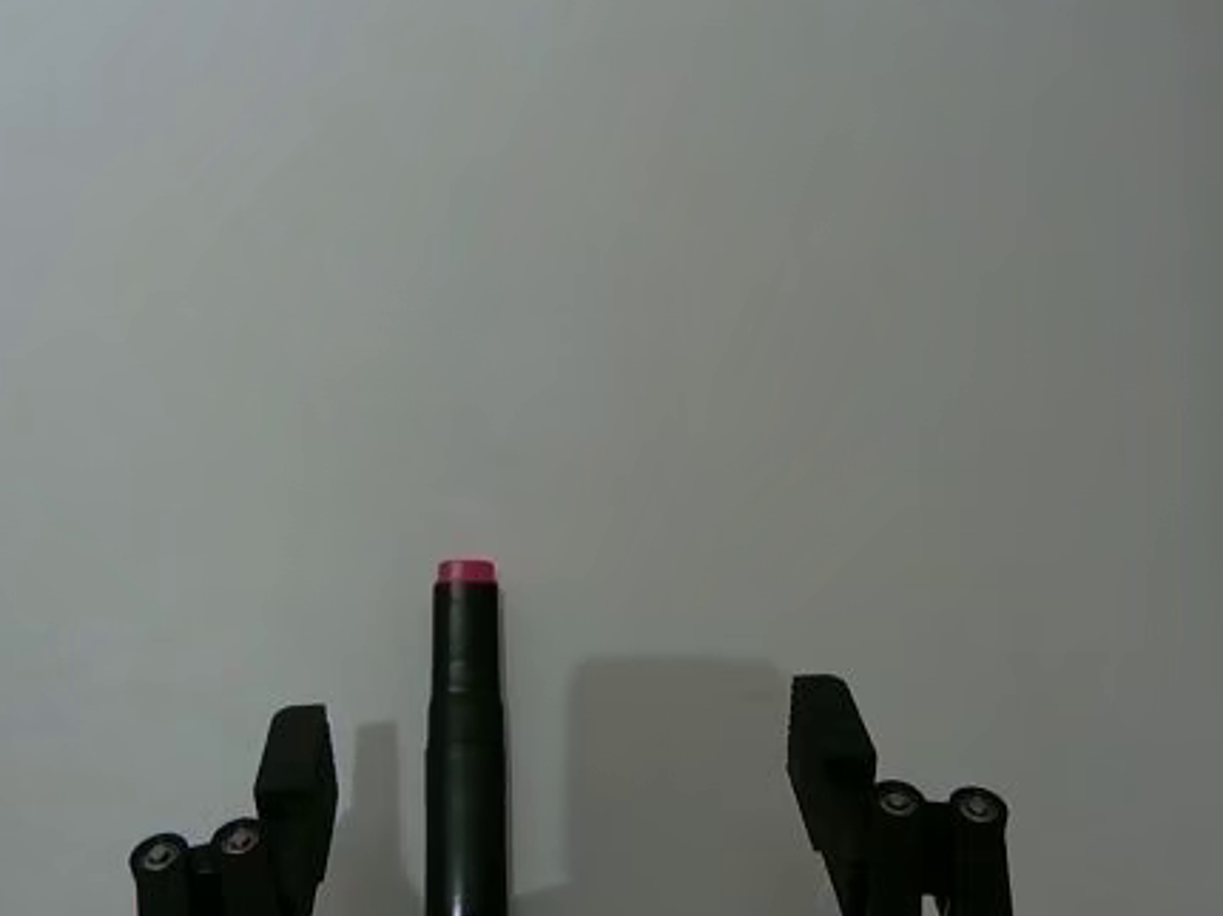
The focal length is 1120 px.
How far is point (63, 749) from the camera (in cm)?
22.8
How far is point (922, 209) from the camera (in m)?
0.298
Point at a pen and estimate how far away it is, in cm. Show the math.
Position in the image: (462, 752)
Edge pixels: (425, 768), (507, 768)
Apparent size = 507 - 425 = 82 px
Real size: about 1.6 cm
Distance = focal length * real size / apparent size = 1120 * 1.6 / 82 = 21.9 cm
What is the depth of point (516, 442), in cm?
26.2
